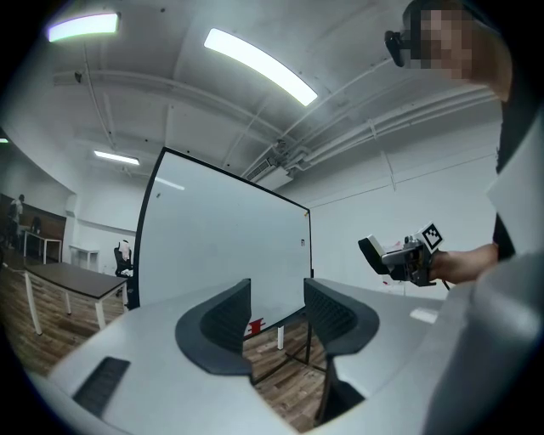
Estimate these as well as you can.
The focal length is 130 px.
Which is more close to camera, the spot at pixel (186, 259) or the spot at pixel (379, 271)? Use a full sentence.
=> When the spot at pixel (186, 259) and the spot at pixel (379, 271) are compared by distance to the camera, the closer is the spot at pixel (379, 271).
I want the one farther from the camera, the spot at pixel (304, 149) or the spot at pixel (287, 176). Use a full sentence.
=> Comparing the spot at pixel (287, 176) and the spot at pixel (304, 149), the more distant object is the spot at pixel (287, 176).
The spot at pixel (296, 258) — depth? No need to be exact. Use a full sentence.
=> The distance between the camera and the spot at pixel (296, 258) comes out to 1.0 meters.
How far is the spot at pixel (298, 164) from where the picture was taken? No need to be exact. Use a full sentence.
=> Seen from the camera, the spot at pixel (298, 164) lies at a depth of 2.3 meters.
How long would a straight line from the spot at pixel (287, 176) to the spot at pixel (340, 115) be? No need to be exact. Use a full sentence.
=> A string stretched from the spot at pixel (287, 176) to the spot at pixel (340, 115) would measure 1.6 meters.
What is the distance between the camera and the spot at pixel (340, 115)? No need to be exact. Use a full sentence.
=> Measured from the camera, the spot at pixel (340, 115) is 1.6 meters away.
Distance between the spot at pixel (296, 258) and the spot at pixel (186, 259) please
No need to be exact. Use a full sentence.
=> The distance from the spot at pixel (296, 258) to the spot at pixel (186, 259) is 0.8 meters.
Distance from the spot at pixel (298, 164) to the spot at pixel (379, 271)? No need to be exact. Use a full sentence.
=> The straight-line distance between the spot at pixel (379, 271) and the spot at pixel (298, 164) is 2.3 meters.
